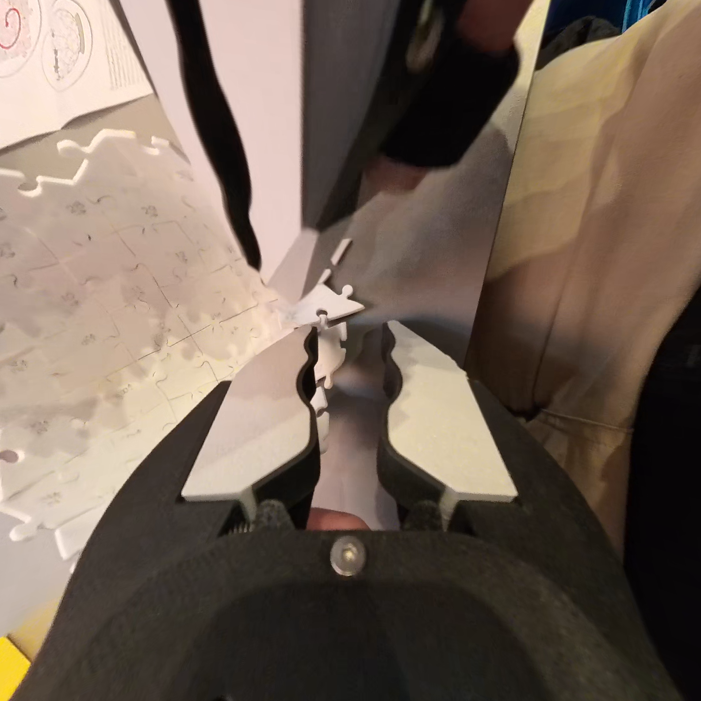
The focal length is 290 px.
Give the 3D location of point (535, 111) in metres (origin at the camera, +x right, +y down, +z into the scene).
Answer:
(0.102, -0.132, 0.162)

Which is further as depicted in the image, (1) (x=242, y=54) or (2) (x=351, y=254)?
(2) (x=351, y=254)

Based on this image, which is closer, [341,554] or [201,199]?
[341,554]

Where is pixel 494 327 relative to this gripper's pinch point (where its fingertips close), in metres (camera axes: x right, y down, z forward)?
(0.084, -0.003, 0.030)

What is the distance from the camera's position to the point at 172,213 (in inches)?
4.80

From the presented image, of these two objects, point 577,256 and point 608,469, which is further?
point 577,256

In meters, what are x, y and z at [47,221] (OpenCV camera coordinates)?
(-0.104, -0.044, 0.101)

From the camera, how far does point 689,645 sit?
0.320ft

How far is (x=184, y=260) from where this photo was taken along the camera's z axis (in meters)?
0.138

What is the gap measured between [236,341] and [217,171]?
95 mm

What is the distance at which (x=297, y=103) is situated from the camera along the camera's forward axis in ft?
0.150

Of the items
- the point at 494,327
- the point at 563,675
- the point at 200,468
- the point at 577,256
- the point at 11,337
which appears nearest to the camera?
the point at 563,675

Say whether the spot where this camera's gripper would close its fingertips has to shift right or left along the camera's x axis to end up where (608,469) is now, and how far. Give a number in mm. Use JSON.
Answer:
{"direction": "right", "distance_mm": 106}

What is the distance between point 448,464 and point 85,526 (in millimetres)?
129

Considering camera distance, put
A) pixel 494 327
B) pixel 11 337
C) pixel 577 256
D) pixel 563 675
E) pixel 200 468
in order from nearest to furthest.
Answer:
pixel 563 675, pixel 200 468, pixel 11 337, pixel 577 256, pixel 494 327

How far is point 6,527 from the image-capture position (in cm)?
23.8

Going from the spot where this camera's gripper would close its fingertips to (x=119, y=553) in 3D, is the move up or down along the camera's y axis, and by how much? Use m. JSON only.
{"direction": "down", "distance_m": 0.047}

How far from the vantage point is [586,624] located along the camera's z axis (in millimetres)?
42

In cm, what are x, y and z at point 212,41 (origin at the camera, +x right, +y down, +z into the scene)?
(-2.4, -5.3, 5.0)

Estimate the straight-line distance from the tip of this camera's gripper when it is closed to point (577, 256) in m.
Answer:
0.116

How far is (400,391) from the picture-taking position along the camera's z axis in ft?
0.292

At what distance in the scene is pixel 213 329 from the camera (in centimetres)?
15.6

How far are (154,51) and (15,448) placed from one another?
128 mm

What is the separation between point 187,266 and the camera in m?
0.140

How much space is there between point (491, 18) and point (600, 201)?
13.2 centimetres

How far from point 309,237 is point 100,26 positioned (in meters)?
0.248

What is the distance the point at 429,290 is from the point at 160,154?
0.115 metres
